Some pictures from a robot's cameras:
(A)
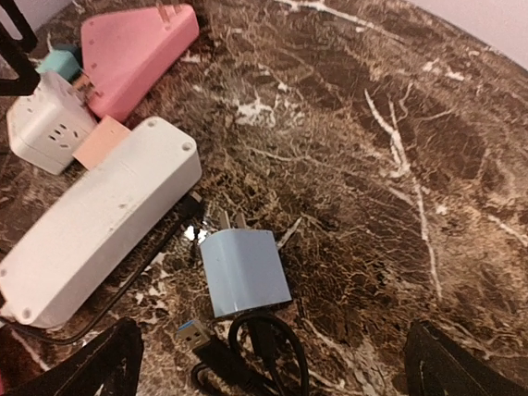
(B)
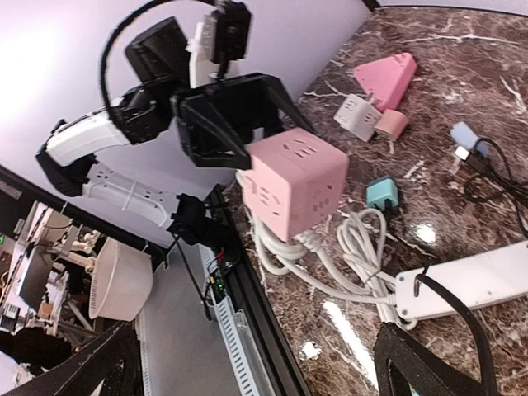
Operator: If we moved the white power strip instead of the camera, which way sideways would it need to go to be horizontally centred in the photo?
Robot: left
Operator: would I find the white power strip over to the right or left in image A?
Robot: left
